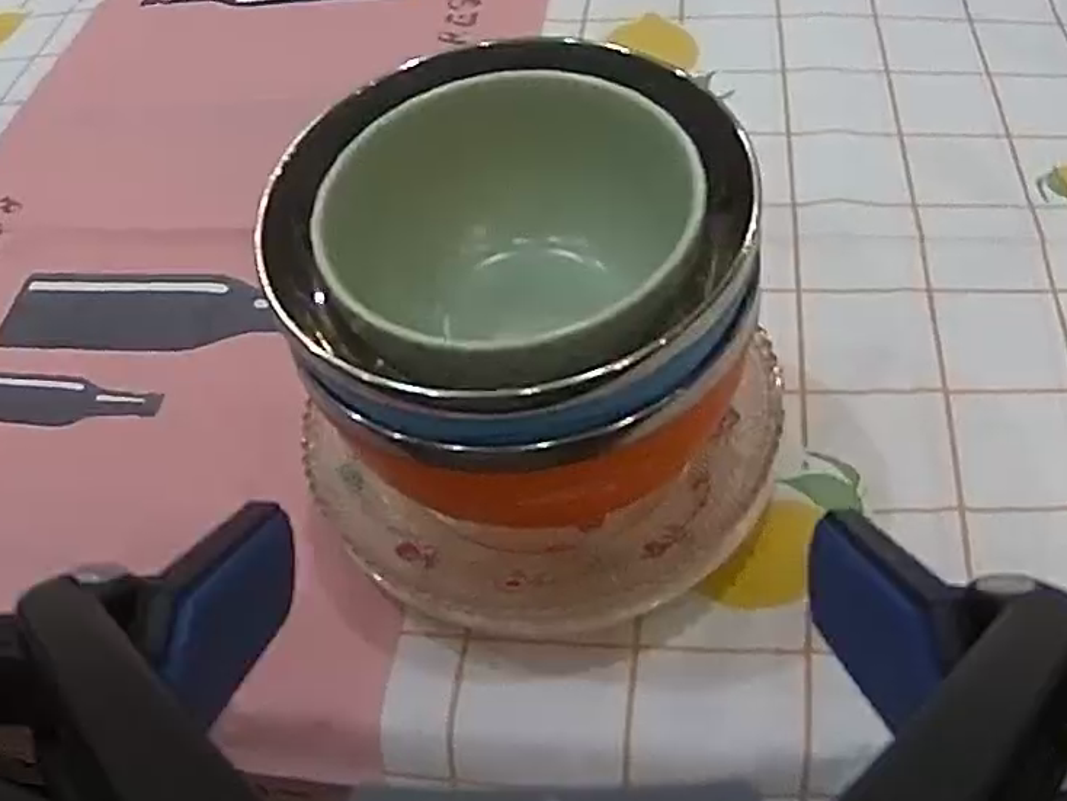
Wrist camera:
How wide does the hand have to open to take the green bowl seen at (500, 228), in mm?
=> 98 millimeters
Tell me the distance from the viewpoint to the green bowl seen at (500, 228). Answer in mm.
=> 307 millimeters
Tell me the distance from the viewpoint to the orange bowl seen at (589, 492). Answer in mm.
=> 267 millimeters
